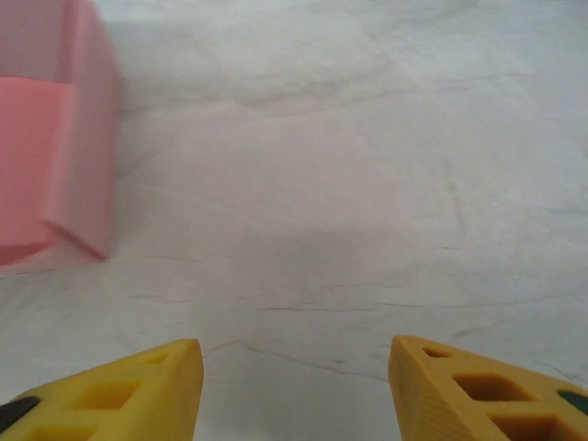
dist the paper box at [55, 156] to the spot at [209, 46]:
11.3 centimeters
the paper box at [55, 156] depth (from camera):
12.2 centimeters
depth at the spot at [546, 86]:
21.1 centimeters
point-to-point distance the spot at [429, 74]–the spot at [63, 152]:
18.8 centimeters
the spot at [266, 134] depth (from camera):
18.1 centimeters
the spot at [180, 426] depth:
7.7 centimeters
